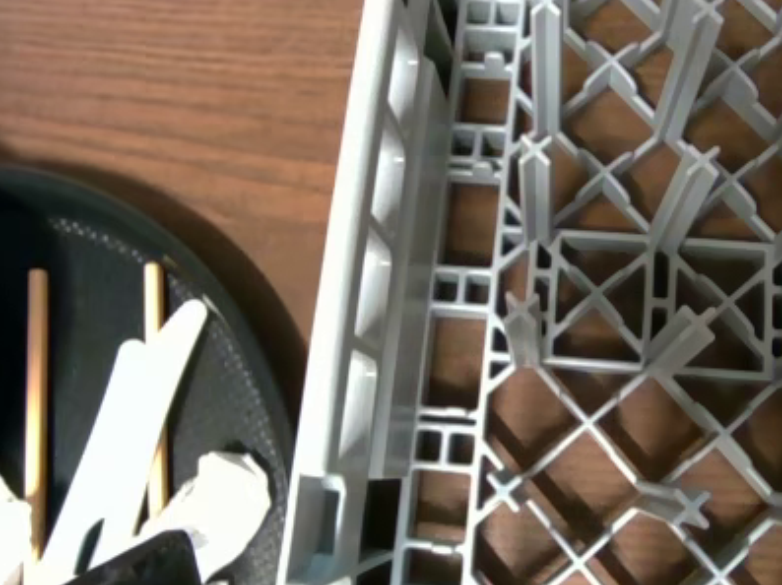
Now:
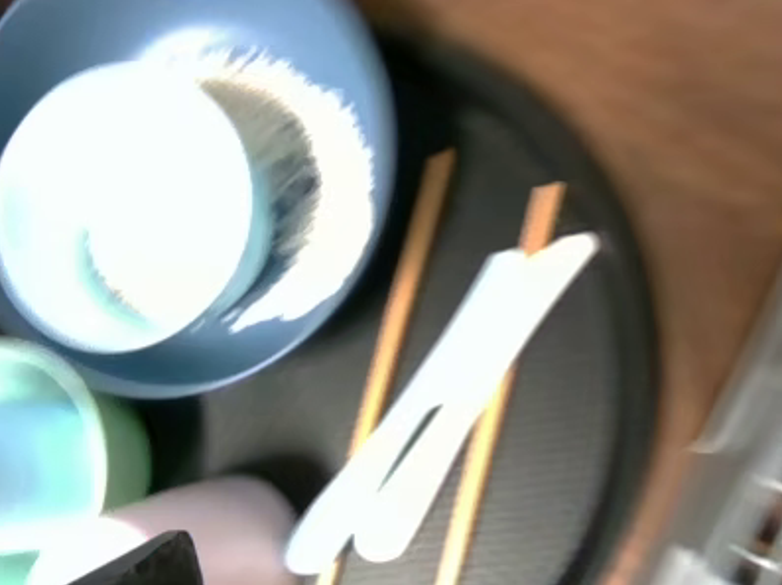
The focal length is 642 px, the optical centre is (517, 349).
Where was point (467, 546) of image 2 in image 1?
out of view
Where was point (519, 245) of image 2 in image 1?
[141, 328]
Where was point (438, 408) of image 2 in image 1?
[100, 523]
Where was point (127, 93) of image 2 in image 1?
out of view
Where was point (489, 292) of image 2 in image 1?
[120, 384]
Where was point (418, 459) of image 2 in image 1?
hidden
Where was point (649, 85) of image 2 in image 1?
[225, 139]
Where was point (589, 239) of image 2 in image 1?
[200, 305]
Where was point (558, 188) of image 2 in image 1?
[155, 267]
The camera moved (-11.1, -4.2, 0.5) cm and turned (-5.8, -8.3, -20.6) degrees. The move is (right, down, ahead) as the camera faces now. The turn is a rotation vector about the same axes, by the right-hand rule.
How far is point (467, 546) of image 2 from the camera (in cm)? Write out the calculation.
Match in image 1: out of view, so can't triangulate
Estimated depth ≈ 29.0 cm
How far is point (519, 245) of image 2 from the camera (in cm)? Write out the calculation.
Match in image 1: (141, 328)
Lens distortion: small
With the camera's turn undone = (141, 328) rotated by (5.8, 8.3, 20.6) degrees = (290, 158)
Parallax in x = 290 - 519 = -229 px
Pixels from centre = 290 - 517 = -227 px
Depth = (focal length × move right - pixels from centre × move ahead) / parallax = (642 × (-11.1) - (-227) × 0.5) / (-229) = (-7126.2 - (-113.5)) / (-229) = -7012.7 / (-229) = 30.6 cm
